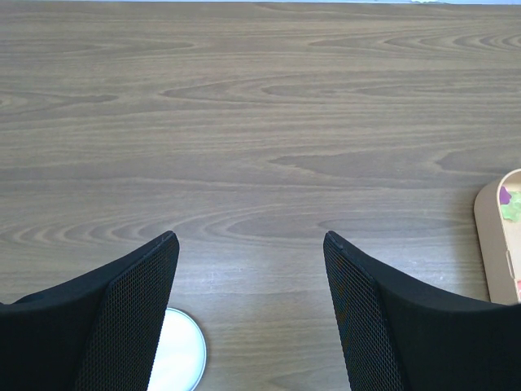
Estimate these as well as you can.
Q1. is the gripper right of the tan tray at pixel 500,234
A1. no

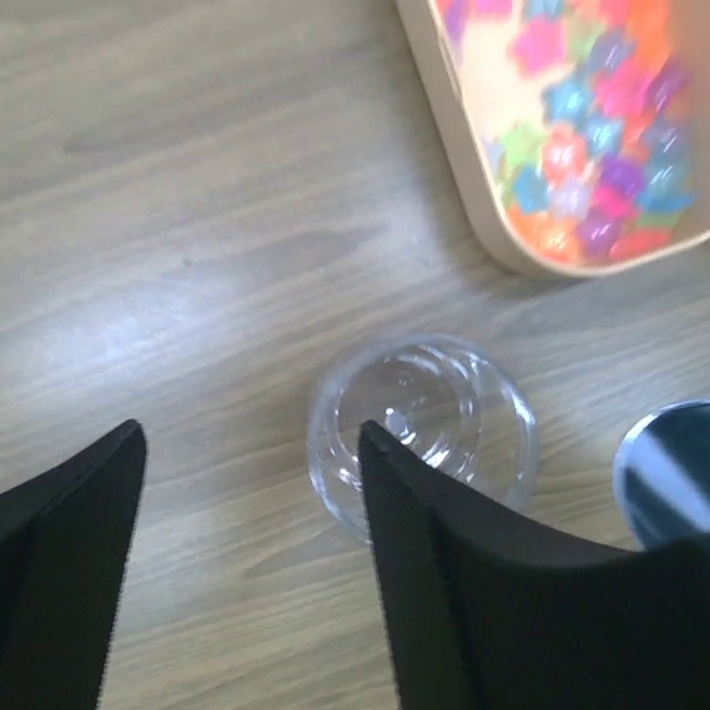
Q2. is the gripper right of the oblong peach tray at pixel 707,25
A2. no

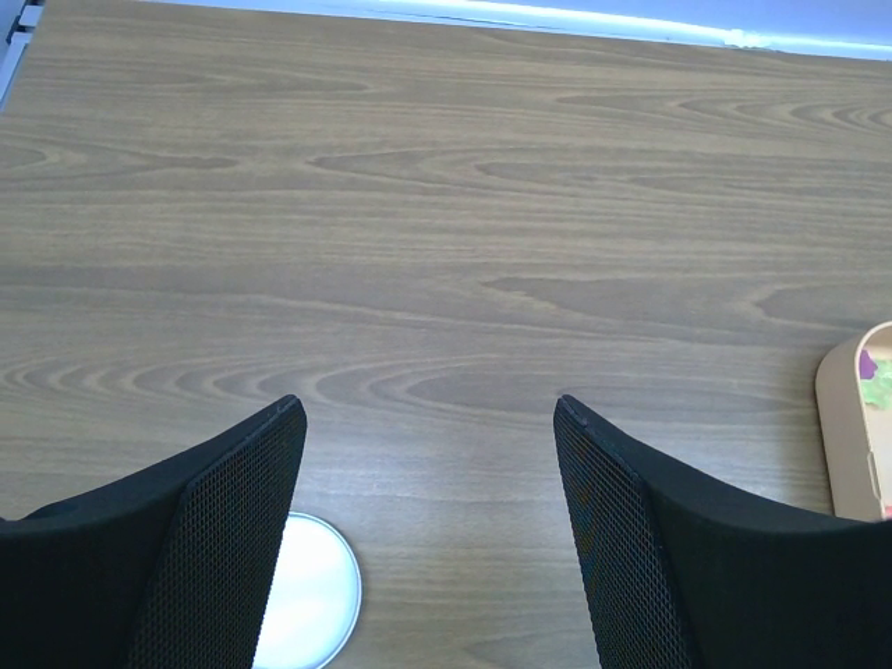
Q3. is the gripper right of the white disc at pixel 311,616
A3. yes

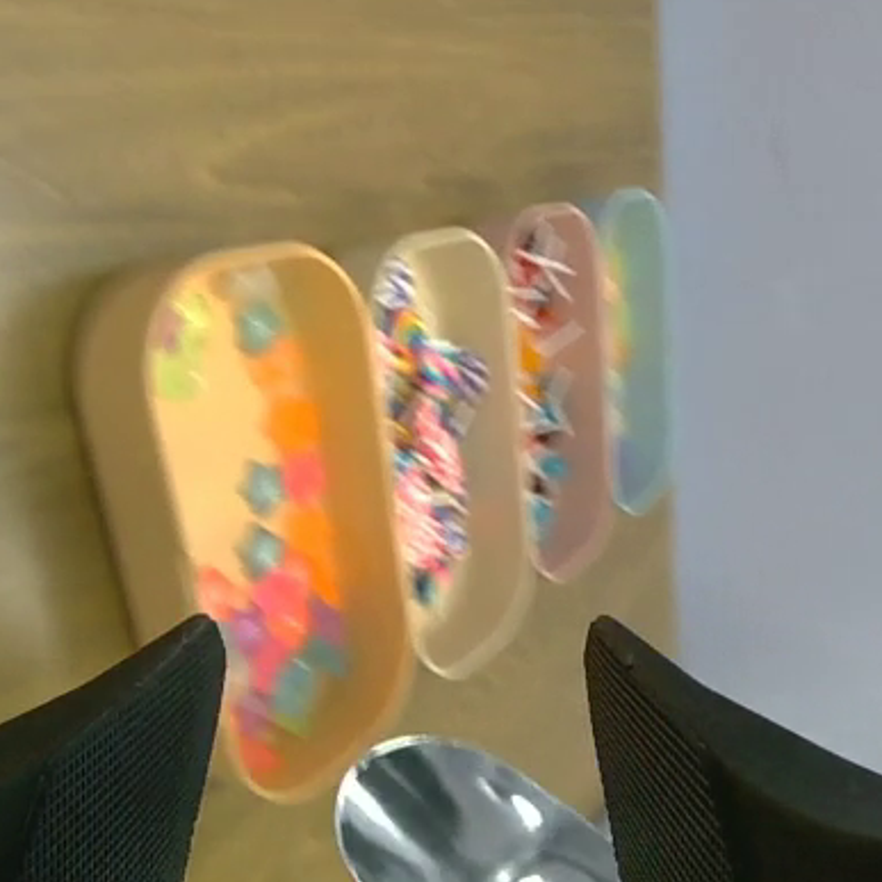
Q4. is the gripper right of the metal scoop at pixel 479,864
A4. no

